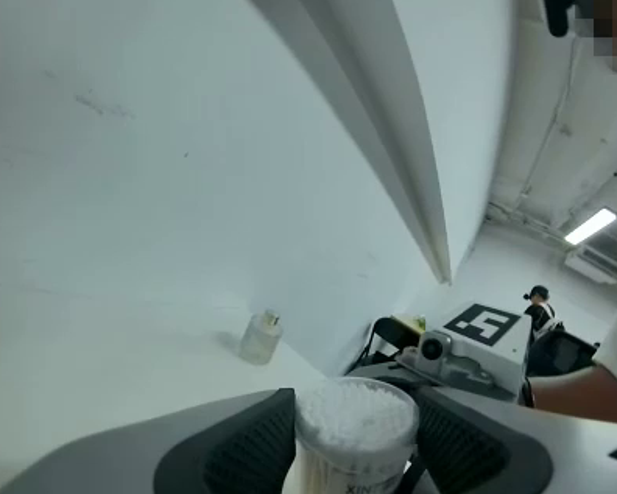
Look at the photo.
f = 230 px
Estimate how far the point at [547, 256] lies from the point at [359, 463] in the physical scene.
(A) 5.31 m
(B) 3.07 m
A
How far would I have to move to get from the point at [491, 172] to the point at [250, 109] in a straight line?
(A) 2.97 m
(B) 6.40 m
A
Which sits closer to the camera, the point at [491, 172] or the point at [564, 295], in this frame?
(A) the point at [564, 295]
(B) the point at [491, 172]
B
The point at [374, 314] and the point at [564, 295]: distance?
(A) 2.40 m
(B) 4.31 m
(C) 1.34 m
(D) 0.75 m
B
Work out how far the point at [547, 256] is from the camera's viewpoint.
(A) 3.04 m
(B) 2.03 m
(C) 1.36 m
A
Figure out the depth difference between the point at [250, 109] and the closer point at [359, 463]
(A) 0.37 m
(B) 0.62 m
A
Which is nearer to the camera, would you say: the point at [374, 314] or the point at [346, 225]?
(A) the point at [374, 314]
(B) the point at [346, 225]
B
